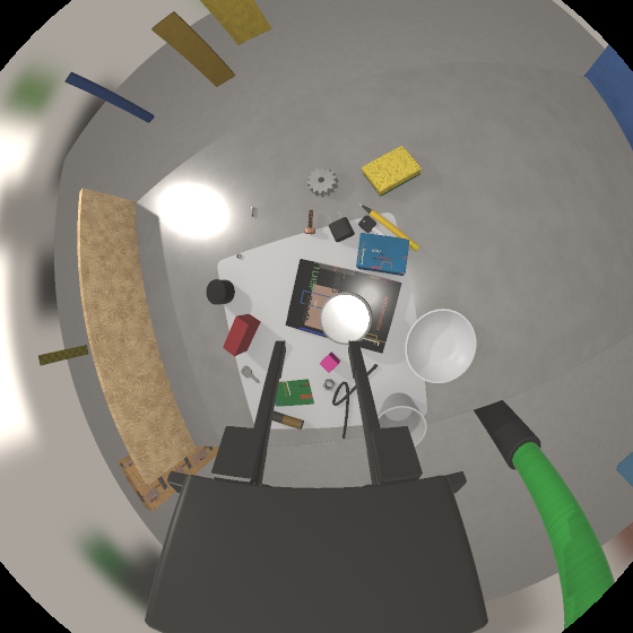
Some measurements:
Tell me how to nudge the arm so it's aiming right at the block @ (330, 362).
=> 24 millimetres to the right; 167 millimetres down
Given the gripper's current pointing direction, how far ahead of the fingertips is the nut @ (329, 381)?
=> 201 millimetres
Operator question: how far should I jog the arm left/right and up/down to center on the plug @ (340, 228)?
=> 40 millimetres to the right; 49 millimetres up
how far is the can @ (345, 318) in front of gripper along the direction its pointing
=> 204 millimetres
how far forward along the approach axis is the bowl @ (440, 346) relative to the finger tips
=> 185 millimetres
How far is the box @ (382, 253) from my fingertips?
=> 242 millimetres
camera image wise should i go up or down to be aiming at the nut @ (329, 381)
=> down
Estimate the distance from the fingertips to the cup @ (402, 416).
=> 342 millimetres
